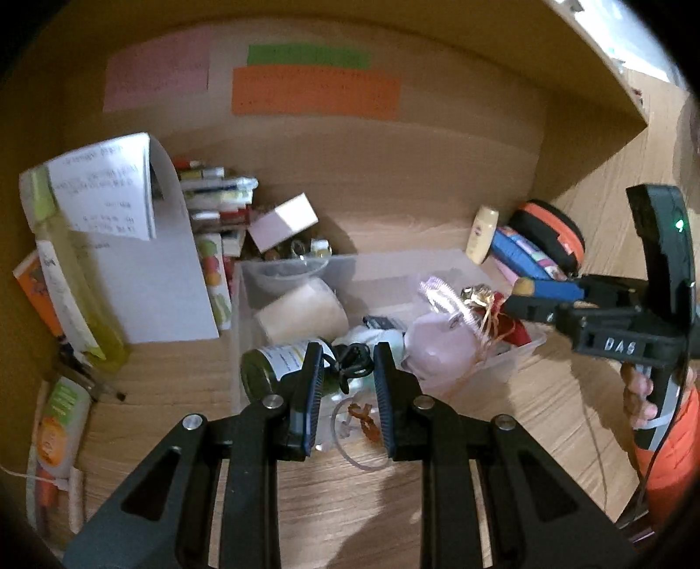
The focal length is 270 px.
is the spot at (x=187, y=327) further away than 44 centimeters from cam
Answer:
nope
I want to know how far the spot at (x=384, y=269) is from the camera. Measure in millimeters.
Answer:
292 millimeters
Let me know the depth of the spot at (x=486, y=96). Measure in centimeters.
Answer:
30 centimeters
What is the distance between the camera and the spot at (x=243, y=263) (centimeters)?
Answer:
24 centimeters
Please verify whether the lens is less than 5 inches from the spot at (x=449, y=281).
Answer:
nope
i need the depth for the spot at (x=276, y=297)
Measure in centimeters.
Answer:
27 centimeters
